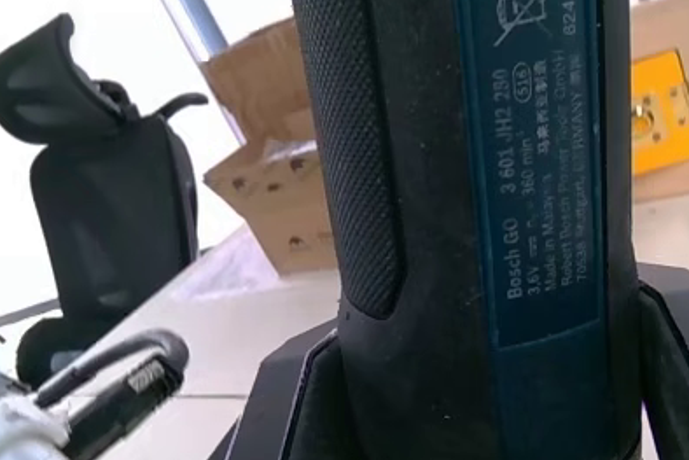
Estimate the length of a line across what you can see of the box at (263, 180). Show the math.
True span ≈ 22.4 cm
Edge pixels: (240, 42), (279, 271)
Span in the image = √((279 − 240)² + (271 − 42)²) = 232 px
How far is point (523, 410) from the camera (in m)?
0.073
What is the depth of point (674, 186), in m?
0.431
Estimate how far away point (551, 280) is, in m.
0.068
